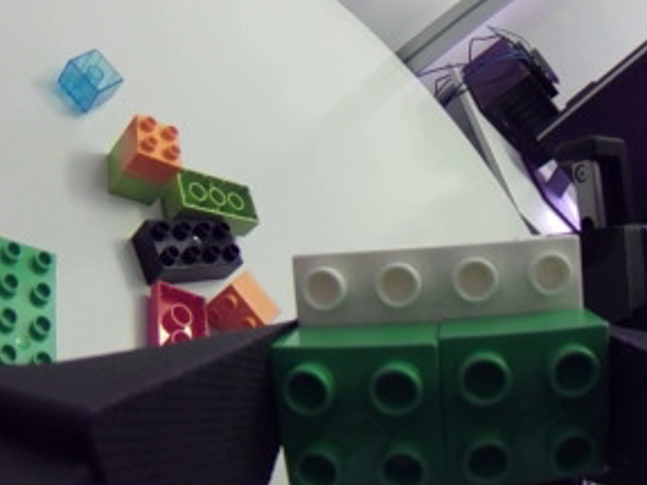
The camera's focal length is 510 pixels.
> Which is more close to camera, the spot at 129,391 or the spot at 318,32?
The spot at 129,391
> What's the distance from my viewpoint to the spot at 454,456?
9.7 centimetres
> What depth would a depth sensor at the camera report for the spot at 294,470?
10.2 centimetres
